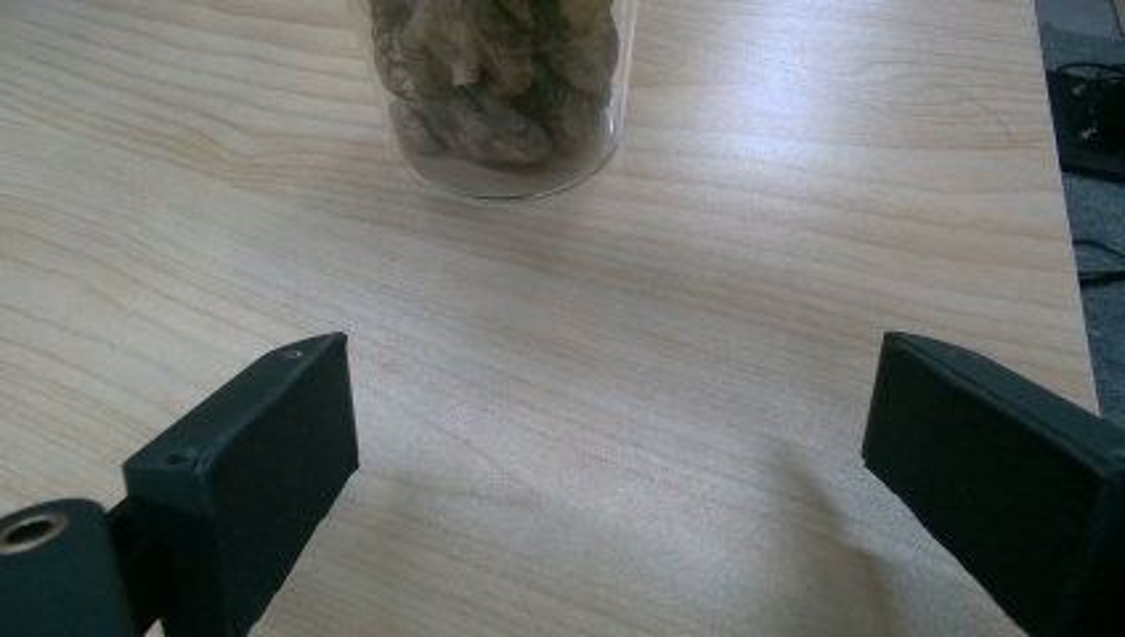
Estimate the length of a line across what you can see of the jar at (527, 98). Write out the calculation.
Physical size ≈ 5.8 cm
Opposite edges: (380, 98), (624, 98)
Apparent size = 624 - 380 = 244 px
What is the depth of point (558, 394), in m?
0.118
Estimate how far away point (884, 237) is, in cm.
13.9
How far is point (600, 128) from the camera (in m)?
0.143
